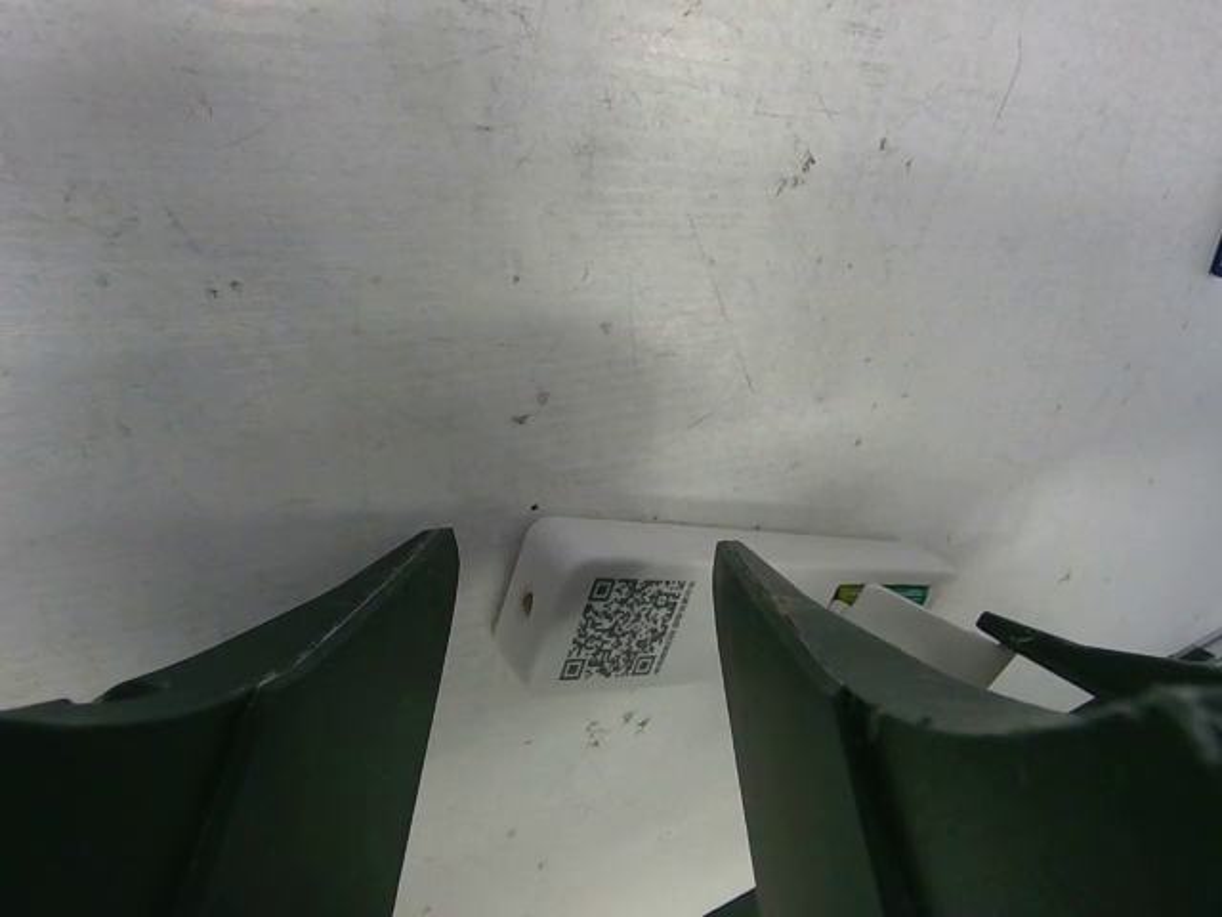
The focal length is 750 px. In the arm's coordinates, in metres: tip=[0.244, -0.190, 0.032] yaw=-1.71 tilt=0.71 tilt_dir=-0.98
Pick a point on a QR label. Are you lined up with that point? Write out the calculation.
QR label: pixel (631, 616)
Going straight down, the gripper lands at: (569, 542)
Error right in the picture ≈ 0.012 m
Error up in the picture ≈ -0.020 m
Picture right, in the arm's axes = (cos(yaw), sin(yaw)) = (cos(-1.71), sin(-1.71)) = (-0.139, -0.990)
Picture up, in the arm's axes = (-sin(yaw), cos(yaw)) = (0.990, -0.139)
Move = error right * picture right + error up * picture up = 0.012 * (-0.139, -0.990) + (-0.020) * (0.990, -0.139) = (-0.021, -0.009) m
Target = tip + move = (0.244, -0.190) + (-0.021, -0.009) = (0.223, -0.199) m
Distance to move = sqrt((-0.021)^2 + (-0.009)^2) = 0.023 m
Lined up (within 0.02 m)? 0.023 >= 0.02, so no
